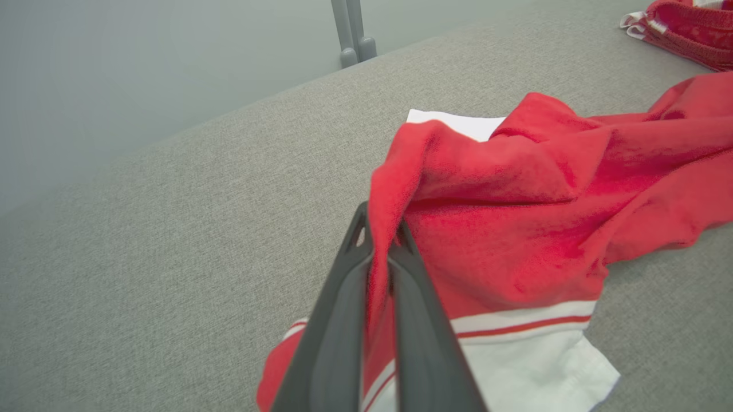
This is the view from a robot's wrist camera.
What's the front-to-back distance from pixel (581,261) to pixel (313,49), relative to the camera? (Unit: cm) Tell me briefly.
Pixel (313,49) is farther by 45.6 centimetres.
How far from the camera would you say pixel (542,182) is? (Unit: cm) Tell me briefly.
About 11.8 centimetres.
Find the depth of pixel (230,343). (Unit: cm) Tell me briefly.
I'd estimate 16.7 centimetres.
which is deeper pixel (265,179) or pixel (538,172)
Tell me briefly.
pixel (265,179)
